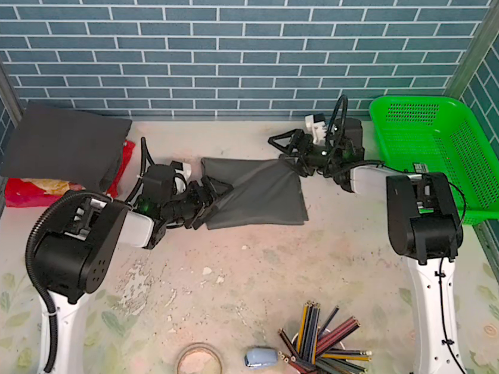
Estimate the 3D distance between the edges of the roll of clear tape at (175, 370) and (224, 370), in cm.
9.1
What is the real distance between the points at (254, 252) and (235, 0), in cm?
57.0
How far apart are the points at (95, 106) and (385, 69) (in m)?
0.793
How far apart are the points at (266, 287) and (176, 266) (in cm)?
19.8
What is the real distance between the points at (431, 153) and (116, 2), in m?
0.882
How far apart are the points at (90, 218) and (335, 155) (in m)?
0.555
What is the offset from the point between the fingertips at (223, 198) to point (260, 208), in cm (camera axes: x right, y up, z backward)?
8.7, -2.5, -1.5
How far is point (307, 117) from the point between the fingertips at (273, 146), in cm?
11.1
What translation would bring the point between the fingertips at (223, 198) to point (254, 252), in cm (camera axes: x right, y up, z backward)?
6.8, -11.8, 3.4
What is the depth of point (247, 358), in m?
0.806
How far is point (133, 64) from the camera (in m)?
1.128
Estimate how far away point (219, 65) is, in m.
1.132
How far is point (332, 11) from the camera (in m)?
1.012
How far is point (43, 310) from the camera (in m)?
0.592
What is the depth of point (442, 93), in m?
1.217
